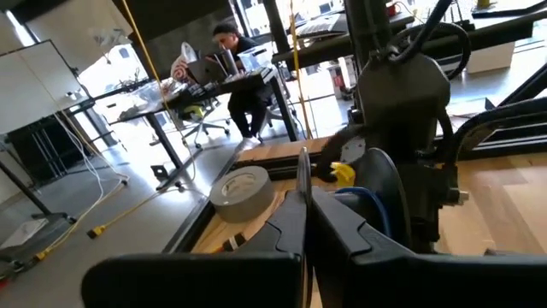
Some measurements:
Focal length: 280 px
Ignore everything else; how wide is the tape roll at column 242, row 192?
A: 59 millimetres
B: 87 millimetres
C: 128 millimetres
Answer:
C
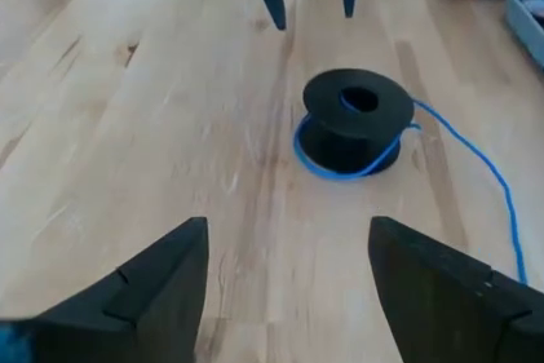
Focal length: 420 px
Ignore everything else; how wide is the small black spool at column 358, row 103?
A: 133 millimetres
B: 70 millimetres
Answer:
B
